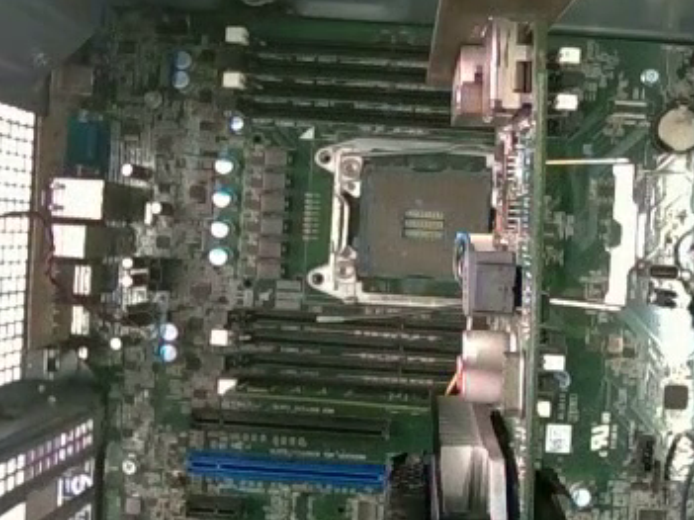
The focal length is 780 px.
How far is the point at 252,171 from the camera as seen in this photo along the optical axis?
365 mm

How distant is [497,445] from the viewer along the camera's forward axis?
5.06 inches

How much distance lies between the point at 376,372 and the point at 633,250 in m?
0.129

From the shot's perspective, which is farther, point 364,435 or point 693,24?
point 364,435

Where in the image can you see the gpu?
[489, 273]

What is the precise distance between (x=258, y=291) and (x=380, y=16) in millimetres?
137

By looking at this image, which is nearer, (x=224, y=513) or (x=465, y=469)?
(x=465, y=469)

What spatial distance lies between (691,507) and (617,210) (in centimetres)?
14.9

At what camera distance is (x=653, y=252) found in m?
0.339

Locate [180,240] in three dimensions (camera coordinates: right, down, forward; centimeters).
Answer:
(-7.6, -0.9, 37.1)

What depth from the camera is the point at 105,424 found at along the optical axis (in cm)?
37.7

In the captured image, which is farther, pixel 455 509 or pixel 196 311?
pixel 196 311

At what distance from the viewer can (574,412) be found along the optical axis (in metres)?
0.348

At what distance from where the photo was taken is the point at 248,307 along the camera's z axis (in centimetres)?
36.4

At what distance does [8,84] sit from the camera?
1.024ft

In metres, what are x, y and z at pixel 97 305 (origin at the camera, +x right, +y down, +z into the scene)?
(-0.113, 0.021, 0.371)

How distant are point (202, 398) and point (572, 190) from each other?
7.68 inches

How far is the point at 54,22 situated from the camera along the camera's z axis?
29.7 centimetres
